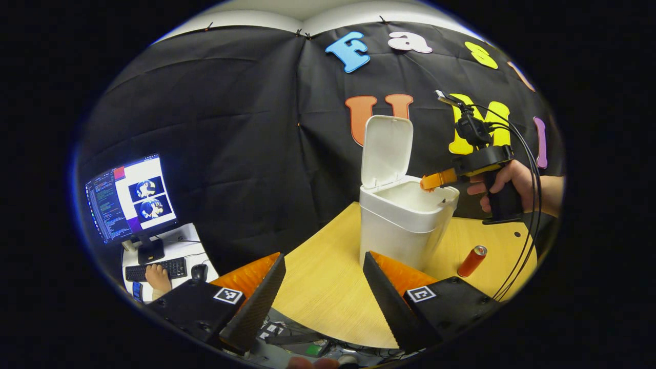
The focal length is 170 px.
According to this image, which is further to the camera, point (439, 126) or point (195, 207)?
point (195, 207)

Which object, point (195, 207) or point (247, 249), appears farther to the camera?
point (247, 249)

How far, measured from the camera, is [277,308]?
0.298 m

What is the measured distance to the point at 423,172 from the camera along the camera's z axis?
614 mm

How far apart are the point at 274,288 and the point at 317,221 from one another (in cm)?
91.2

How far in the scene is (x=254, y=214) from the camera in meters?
0.786

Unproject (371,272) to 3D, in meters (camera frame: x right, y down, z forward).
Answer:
(0.037, 0.077, 0.114)

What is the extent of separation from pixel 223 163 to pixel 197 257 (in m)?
0.485

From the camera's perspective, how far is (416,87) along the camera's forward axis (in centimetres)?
48.0

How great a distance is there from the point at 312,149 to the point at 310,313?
78.1cm

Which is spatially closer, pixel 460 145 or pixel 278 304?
pixel 278 304

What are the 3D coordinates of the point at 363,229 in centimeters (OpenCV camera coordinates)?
(9.1, 11.1, 38.5)

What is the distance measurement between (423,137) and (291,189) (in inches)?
27.54

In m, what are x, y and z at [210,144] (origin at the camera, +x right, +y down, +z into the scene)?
(-0.512, -0.228, 0.564)

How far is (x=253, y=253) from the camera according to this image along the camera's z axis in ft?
2.738

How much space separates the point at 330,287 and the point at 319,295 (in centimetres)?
4.2

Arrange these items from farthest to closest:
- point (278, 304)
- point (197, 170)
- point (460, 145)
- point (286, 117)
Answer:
1. point (286, 117)
2. point (197, 170)
3. point (460, 145)
4. point (278, 304)

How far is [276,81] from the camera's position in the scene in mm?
621

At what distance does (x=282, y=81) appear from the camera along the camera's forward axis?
2.083 feet

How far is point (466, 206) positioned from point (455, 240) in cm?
20.3

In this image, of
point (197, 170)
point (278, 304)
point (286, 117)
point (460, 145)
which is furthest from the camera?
point (286, 117)

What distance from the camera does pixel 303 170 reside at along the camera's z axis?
867 mm

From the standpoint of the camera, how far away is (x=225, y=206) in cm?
69.2
